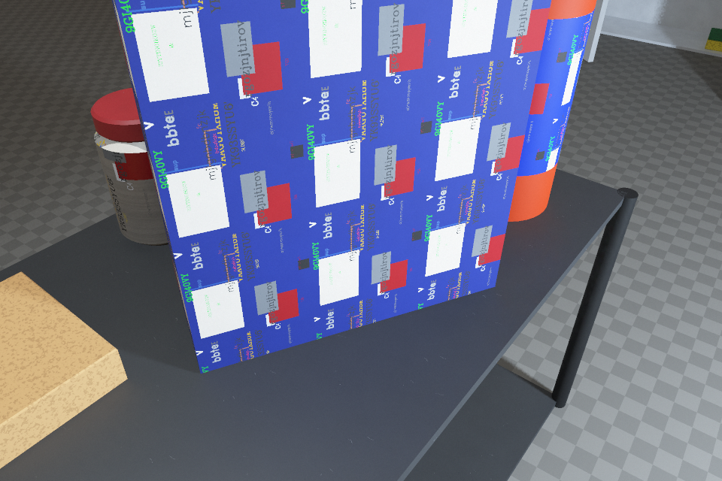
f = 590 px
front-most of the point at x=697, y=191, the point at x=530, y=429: the point at x=530, y=429
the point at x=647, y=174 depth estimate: 1.04 m
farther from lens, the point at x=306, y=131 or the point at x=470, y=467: the point at x=470, y=467
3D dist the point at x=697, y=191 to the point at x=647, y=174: 0.08 m
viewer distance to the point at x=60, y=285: 0.39 m
